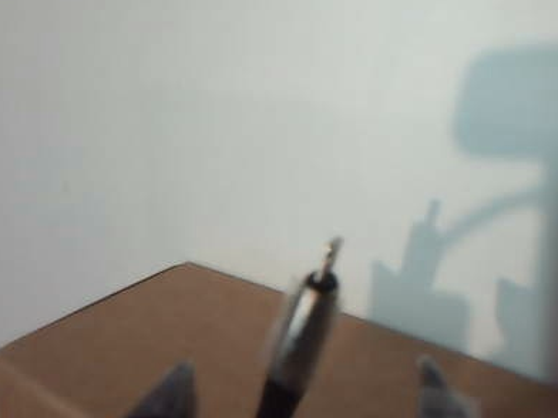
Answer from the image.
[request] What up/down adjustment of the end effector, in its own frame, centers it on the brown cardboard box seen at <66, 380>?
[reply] down 4.9cm
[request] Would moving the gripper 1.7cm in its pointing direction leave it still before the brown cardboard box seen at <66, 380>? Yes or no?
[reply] yes
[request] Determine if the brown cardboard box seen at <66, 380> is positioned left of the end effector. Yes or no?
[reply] yes
